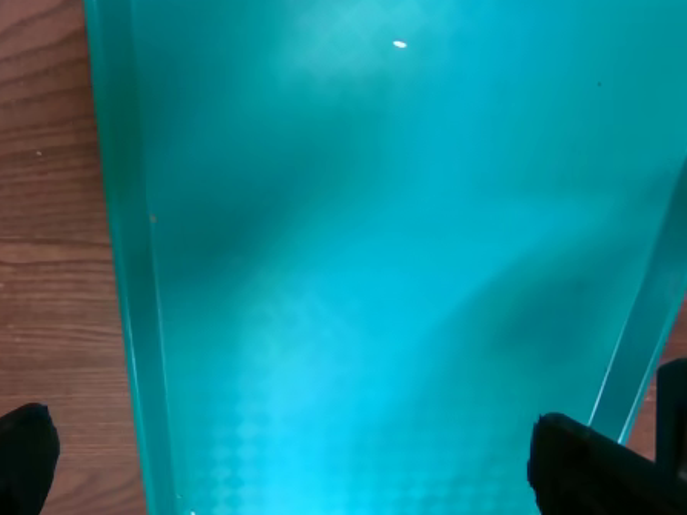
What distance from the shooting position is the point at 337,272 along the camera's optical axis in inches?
10.55

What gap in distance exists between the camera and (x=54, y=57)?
0.205 metres

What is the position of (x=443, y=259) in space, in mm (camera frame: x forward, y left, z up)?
(274, -53, -1)

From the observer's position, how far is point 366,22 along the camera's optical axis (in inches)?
8.60

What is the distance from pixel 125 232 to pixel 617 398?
0.310 m

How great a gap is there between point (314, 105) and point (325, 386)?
0.163 metres

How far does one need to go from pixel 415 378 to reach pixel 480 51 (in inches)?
7.22

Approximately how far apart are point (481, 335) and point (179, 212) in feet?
0.605

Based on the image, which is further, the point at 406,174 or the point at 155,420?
the point at 155,420

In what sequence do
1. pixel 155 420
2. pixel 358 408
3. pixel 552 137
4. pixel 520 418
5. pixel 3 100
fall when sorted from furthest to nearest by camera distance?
1. pixel 520 418
2. pixel 358 408
3. pixel 155 420
4. pixel 552 137
5. pixel 3 100

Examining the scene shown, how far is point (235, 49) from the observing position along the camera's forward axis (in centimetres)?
21.4

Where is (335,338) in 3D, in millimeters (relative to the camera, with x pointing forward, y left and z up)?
(285, 5, -46)

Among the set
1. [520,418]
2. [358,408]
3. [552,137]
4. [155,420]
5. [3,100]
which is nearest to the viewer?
[3,100]

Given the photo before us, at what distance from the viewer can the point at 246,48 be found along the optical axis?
21.5 centimetres

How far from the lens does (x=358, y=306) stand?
27.9 cm

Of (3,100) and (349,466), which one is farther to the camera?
(349,466)

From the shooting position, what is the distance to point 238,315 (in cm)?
27.0

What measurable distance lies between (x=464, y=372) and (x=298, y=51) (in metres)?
0.206

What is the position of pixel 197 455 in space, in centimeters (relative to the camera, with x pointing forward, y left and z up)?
(30.7, 9.2, -12.5)

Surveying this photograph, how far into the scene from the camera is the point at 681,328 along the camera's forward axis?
0.325 metres

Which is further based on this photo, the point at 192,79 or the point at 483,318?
the point at 483,318

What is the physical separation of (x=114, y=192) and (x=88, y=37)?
6.6cm

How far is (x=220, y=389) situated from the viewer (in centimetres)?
28.9
